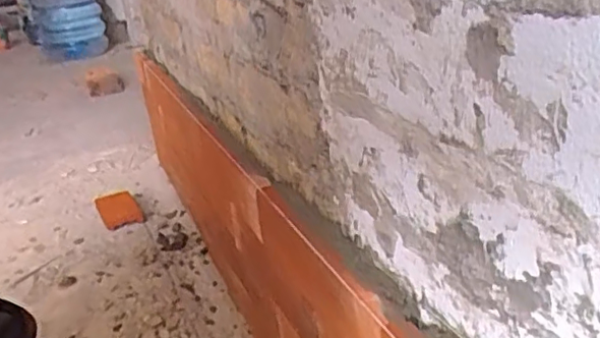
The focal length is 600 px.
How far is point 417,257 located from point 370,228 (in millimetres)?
57

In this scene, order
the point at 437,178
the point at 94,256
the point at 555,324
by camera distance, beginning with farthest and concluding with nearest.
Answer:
the point at 94,256
the point at 437,178
the point at 555,324

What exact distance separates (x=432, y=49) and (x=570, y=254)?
11.4cm

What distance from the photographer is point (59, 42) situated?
2.636 meters

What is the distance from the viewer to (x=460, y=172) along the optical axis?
0.296m

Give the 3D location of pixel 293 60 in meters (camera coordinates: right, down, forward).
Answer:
(-0.005, -0.084, 0.461)

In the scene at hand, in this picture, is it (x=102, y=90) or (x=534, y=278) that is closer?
(x=534, y=278)

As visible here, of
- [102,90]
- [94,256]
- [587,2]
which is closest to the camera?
[587,2]

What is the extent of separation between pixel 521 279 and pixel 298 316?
29.3cm

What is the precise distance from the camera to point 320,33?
40.3 cm

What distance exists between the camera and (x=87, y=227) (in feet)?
3.543

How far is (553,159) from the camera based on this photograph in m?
0.231

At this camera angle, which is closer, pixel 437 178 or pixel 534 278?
pixel 534 278

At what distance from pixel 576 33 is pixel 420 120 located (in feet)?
0.388

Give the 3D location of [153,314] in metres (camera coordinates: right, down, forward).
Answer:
(-0.192, 0.190, 0.812)

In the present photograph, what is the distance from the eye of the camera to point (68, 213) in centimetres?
115.6

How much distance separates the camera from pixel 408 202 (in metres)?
0.353

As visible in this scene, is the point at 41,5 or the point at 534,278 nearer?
the point at 534,278

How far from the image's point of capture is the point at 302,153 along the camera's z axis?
1.618ft

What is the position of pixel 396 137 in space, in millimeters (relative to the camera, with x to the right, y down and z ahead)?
(56, -18, 346)

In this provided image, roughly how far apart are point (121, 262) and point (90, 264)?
5.5 centimetres

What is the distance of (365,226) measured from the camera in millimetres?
420

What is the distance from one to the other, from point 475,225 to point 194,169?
2.134ft
